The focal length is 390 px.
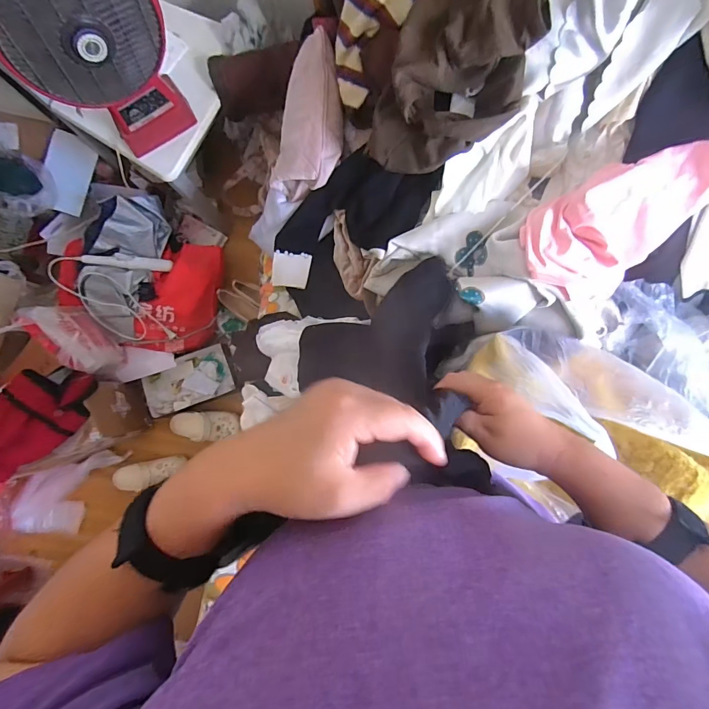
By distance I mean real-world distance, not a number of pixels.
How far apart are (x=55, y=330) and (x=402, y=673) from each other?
1302 millimetres

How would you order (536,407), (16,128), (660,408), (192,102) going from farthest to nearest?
(16,128)
(192,102)
(660,408)
(536,407)

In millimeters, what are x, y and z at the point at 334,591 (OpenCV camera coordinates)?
(-9, 110, 183)

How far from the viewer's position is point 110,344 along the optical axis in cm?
120.9

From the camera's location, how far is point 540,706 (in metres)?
0.14

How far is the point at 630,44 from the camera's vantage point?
58.7 centimetres

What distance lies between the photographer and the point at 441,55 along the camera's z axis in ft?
2.06

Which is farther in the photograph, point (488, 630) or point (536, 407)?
point (536, 407)

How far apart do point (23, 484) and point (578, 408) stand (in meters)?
1.64

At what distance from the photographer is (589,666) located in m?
0.15

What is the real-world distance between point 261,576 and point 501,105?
726 mm

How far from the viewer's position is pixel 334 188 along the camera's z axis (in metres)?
0.81

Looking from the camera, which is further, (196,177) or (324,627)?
(196,177)

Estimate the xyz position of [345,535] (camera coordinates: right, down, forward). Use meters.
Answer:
(-0.005, 0.097, 0.209)

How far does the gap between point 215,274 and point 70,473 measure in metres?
0.79

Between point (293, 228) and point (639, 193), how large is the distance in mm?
618

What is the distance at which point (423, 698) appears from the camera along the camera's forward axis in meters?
0.14

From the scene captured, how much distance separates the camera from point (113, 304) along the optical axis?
1.17 meters

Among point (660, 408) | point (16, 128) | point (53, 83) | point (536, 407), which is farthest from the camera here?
point (16, 128)

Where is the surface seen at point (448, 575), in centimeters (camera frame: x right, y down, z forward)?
(4.6, 10.7, 19.1)

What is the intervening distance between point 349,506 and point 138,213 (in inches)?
47.70

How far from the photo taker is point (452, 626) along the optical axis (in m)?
0.17

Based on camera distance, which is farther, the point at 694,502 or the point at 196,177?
the point at 196,177
